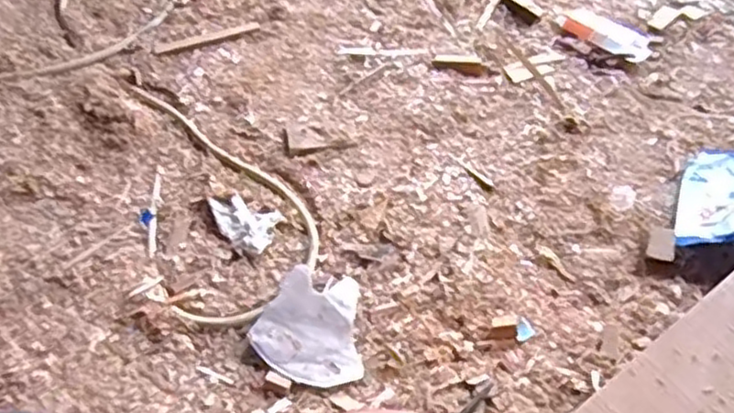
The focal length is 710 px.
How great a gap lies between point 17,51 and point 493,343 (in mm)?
737

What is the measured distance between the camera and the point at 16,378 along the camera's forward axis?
729mm

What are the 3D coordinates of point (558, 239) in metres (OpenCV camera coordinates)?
(0.227, 0.040, 0.845)

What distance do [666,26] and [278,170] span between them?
2.058 ft

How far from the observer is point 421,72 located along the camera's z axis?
3.261 ft

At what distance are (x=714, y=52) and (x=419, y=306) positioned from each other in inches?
24.07

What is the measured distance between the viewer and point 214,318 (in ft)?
2.520

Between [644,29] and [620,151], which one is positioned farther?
[644,29]

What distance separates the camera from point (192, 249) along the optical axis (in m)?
0.826

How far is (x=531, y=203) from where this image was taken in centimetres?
87.4

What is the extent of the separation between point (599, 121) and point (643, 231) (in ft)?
0.599

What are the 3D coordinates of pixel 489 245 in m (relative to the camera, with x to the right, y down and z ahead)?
(0.144, 0.045, 0.833)

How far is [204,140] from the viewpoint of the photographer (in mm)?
908

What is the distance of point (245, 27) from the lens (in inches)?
41.38

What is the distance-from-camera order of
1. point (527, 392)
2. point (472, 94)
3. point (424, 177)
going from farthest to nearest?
1. point (472, 94)
2. point (424, 177)
3. point (527, 392)

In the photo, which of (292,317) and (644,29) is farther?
(644,29)

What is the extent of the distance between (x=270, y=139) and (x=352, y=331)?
0.296 meters

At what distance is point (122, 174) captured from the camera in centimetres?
88.2

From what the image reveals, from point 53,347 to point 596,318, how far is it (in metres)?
0.574

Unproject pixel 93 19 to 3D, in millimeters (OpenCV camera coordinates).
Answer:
(-395, -270, 1018)

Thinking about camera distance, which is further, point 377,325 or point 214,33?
point 214,33

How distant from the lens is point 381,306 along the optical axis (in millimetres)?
781

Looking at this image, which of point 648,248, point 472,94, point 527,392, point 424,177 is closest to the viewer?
point 527,392
